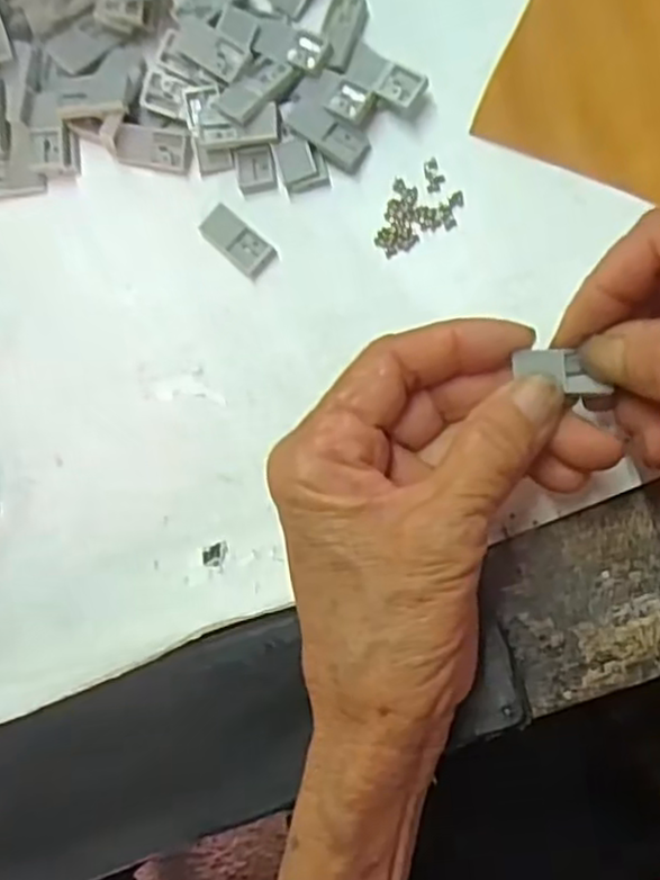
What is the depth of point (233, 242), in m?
0.282
